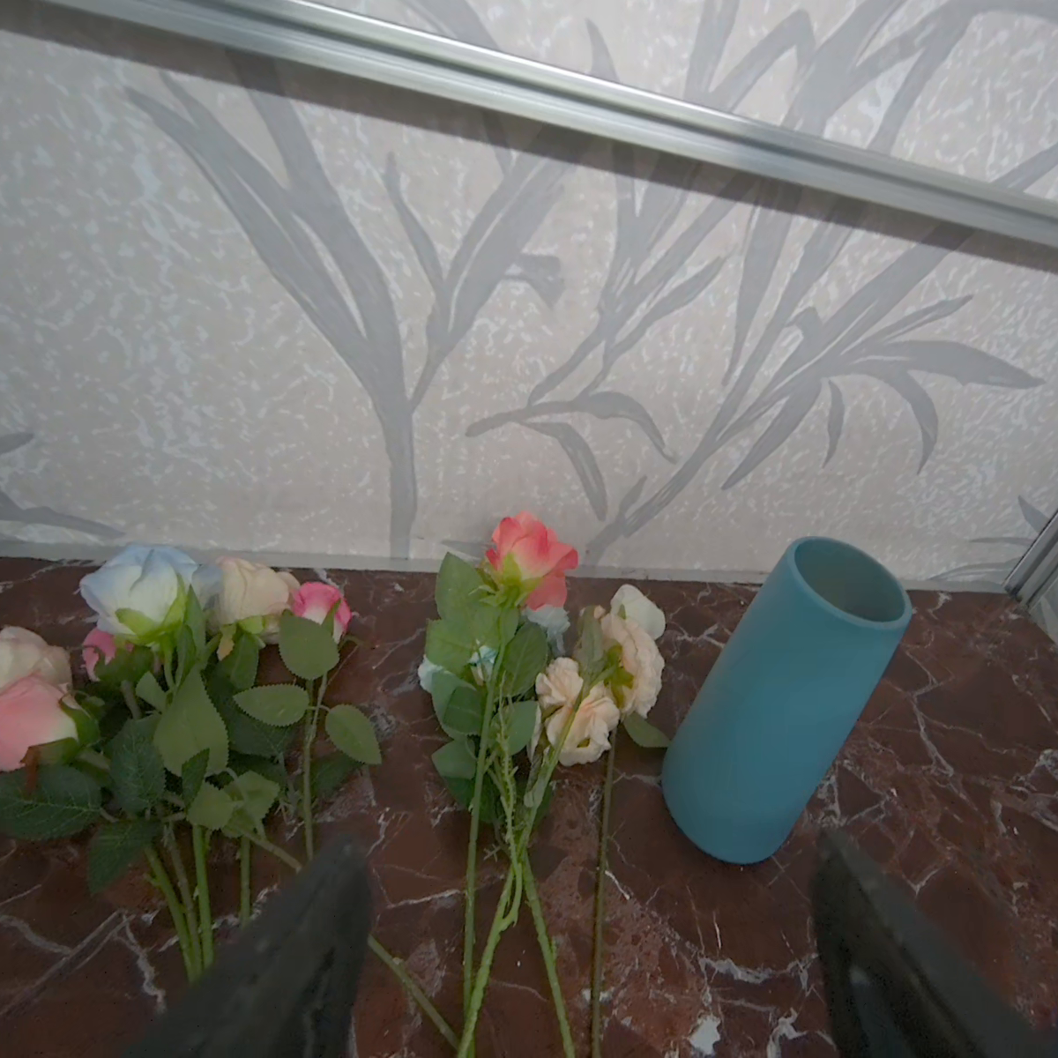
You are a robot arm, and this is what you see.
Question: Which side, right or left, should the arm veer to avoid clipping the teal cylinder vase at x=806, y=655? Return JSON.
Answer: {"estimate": "left"}

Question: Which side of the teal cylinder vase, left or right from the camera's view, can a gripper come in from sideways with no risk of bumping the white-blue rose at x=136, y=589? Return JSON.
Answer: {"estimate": "right"}

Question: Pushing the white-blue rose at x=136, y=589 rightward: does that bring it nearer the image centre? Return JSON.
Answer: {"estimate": "yes"}

